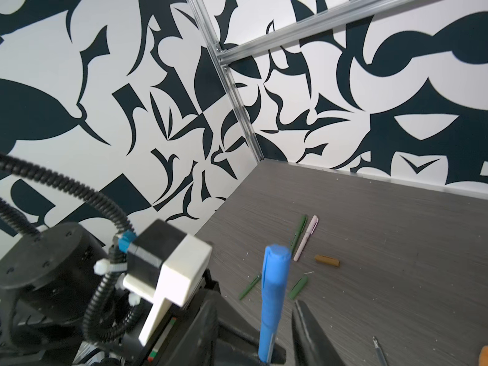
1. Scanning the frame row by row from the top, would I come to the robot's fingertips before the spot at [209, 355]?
Yes.
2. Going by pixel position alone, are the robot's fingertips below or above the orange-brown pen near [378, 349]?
Above.
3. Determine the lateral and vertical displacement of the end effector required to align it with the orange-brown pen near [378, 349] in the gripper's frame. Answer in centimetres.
21.4 centimeters right, 30.3 centimeters down.
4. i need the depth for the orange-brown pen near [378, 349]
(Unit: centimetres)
35.9 centimeters.
